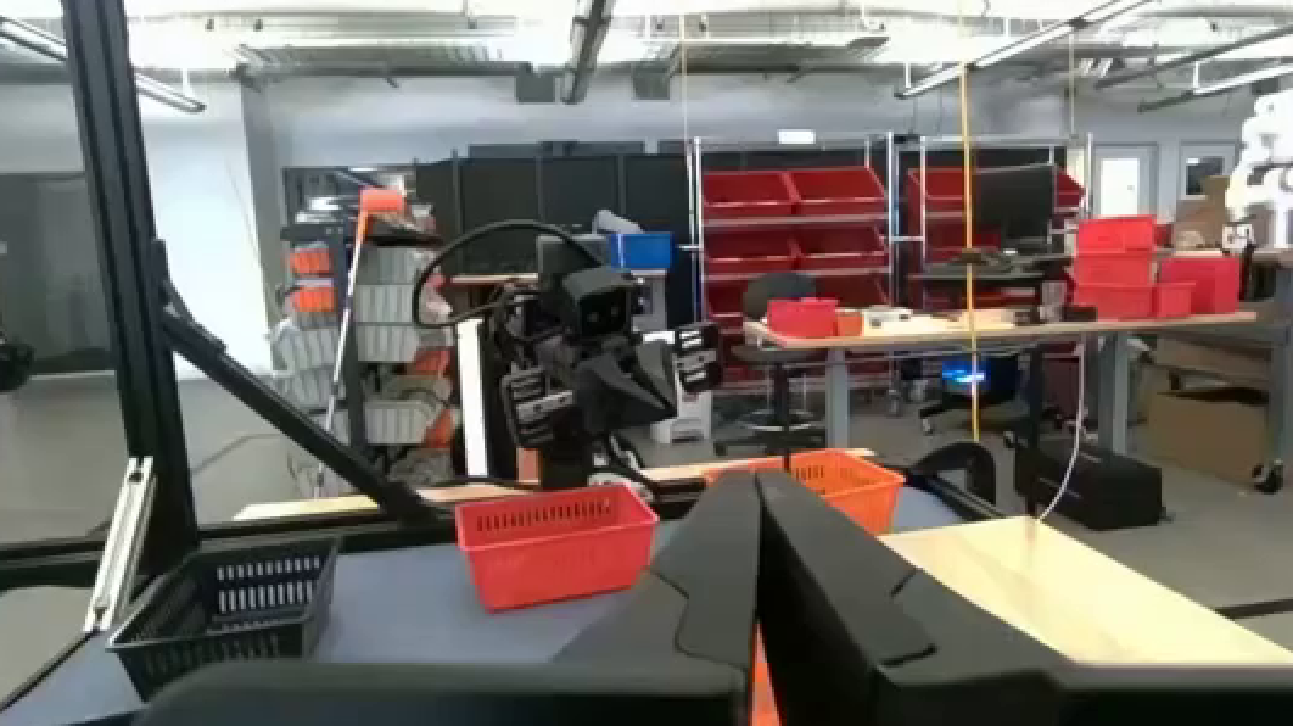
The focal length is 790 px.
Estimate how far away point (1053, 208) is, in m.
4.168
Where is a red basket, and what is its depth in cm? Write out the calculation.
Pixel: (558, 544)
Edge pixels: (469, 558), (650, 534)
Span in the image = sqrt((650 - 469)^2 + (558 - 534)^2) = 183 px
Physical span: about 13.5 cm
Distance = focal length * physical span / span in the image = 790 * 13.5 / 183 = 58.3 cm
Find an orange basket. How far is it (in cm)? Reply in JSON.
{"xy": [860, 495], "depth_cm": 66.4}
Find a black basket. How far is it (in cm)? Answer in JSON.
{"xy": [239, 605], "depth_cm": 58.7}
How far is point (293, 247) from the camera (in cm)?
257.0
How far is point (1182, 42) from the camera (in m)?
4.706
